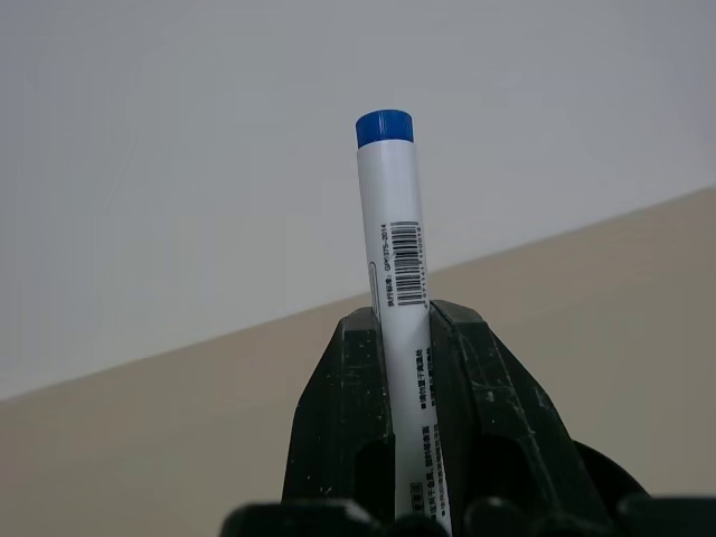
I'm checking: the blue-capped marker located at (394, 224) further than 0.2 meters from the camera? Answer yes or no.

no

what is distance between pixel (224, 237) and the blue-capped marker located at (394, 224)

0.521 meters

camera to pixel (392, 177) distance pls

0.091 meters

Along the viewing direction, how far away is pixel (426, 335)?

0.090 meters

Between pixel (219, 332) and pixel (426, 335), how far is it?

0.574 meters

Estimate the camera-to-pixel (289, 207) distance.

0.584 meters

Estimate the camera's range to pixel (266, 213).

0.580 meters

